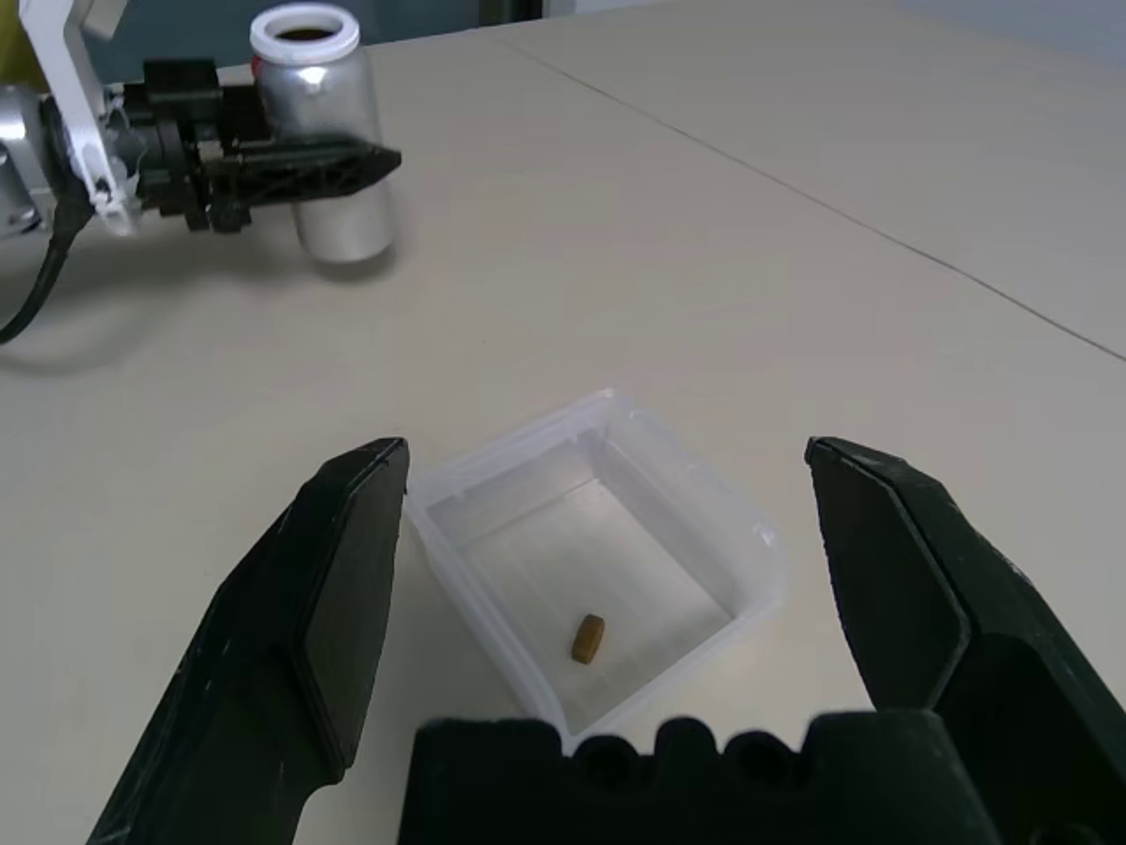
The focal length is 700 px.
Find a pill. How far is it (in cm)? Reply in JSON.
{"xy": [588, 638], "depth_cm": 25.0}
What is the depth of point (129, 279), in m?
0.41
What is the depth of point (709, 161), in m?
0.57
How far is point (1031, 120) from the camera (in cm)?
68.1
